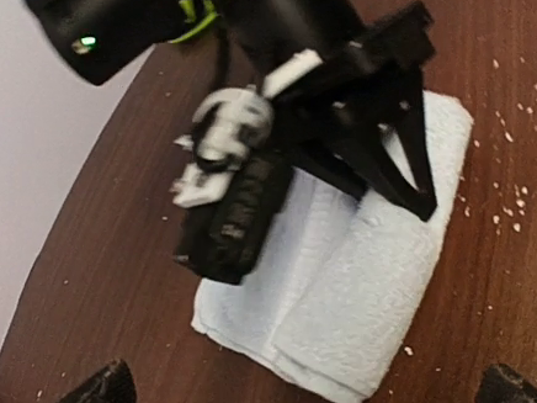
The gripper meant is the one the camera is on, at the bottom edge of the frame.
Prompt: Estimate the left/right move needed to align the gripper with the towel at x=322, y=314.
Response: right 8 mm

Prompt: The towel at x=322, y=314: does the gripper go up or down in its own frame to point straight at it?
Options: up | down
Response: down

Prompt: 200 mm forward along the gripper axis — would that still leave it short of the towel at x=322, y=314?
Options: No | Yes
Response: No

